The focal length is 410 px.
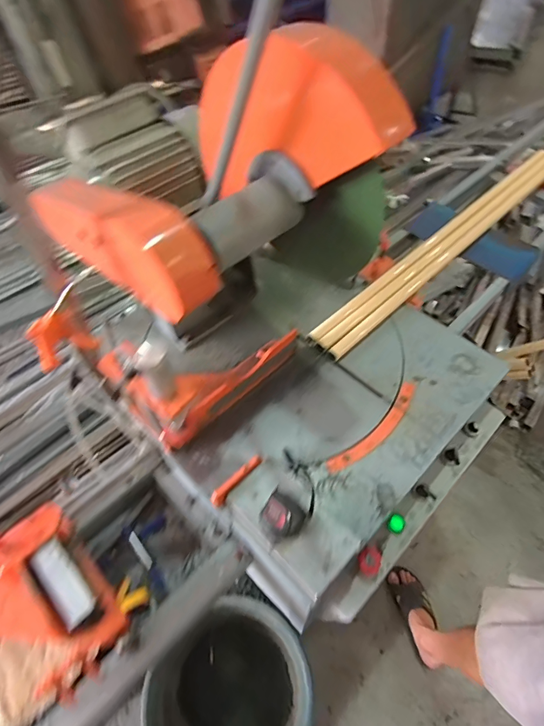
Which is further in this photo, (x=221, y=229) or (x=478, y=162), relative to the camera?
(x=478, y=162)

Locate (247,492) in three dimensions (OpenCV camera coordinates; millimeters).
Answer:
(-41, 214, 677)

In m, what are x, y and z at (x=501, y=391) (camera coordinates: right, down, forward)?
(0.865, 0.109, 1.540)

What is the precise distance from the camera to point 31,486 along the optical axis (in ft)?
4.75

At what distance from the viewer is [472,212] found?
3.807 ft

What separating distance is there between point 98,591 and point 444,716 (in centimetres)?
104.2

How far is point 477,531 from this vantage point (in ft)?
4.54

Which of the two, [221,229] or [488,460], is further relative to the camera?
[488,460]

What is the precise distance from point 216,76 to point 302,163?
22.3 centimetres

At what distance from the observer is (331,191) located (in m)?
0.59

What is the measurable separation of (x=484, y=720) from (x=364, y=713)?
30.8 centimetres

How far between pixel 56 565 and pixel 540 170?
1.61 metres

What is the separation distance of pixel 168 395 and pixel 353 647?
1.05 m

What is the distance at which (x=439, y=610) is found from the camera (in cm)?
122.2

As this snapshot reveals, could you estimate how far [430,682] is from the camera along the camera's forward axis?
3.661ft

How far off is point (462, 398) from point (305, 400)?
12.23 inches

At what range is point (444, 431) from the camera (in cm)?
76.7

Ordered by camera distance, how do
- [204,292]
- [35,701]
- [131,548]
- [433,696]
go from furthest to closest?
[433,696] > [131,548] > [35,701] > [204,292]

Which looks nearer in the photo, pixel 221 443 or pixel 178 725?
pixel 221 443

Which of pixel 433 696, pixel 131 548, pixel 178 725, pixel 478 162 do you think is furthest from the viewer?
pixel 478 162

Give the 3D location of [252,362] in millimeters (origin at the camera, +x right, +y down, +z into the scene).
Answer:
(-42, -1, 862)

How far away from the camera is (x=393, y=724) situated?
108.3cm

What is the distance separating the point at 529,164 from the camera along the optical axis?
1.27 metres
